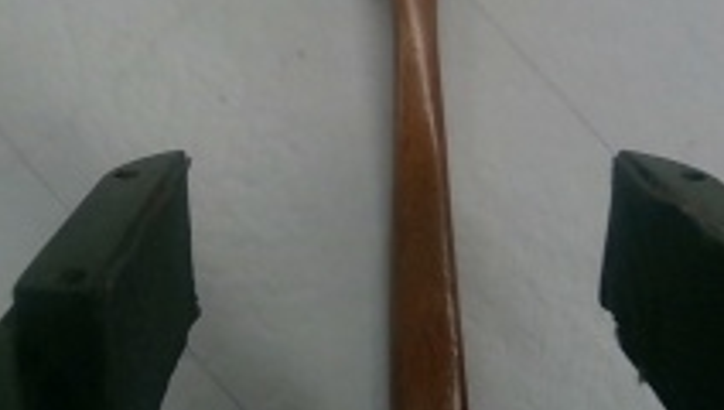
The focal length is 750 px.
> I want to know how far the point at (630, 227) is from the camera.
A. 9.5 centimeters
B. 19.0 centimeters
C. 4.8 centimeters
A
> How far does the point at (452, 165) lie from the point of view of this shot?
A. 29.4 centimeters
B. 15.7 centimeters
B
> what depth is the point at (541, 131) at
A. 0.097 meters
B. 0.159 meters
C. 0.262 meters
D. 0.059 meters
B
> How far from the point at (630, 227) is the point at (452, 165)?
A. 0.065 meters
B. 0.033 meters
A
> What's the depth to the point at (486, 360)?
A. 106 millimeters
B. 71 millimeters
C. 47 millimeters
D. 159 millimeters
D
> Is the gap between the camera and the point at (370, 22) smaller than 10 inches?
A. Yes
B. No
A
